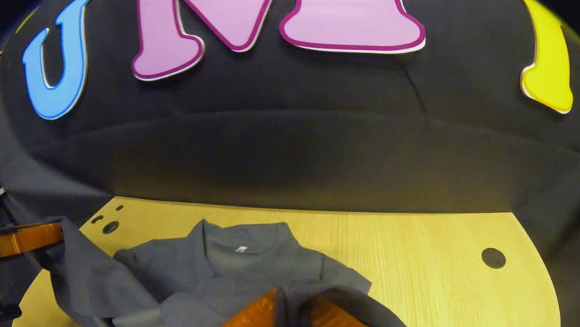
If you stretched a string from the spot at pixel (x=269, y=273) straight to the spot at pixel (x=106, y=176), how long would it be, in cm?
48.5 cm

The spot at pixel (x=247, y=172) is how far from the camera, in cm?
37.3 cm

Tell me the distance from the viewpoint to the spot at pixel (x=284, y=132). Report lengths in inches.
11.9 in

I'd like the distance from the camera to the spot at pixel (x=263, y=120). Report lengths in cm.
29.2 cm

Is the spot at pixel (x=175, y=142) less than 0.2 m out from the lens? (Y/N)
N

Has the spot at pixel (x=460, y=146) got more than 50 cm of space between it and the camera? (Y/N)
N

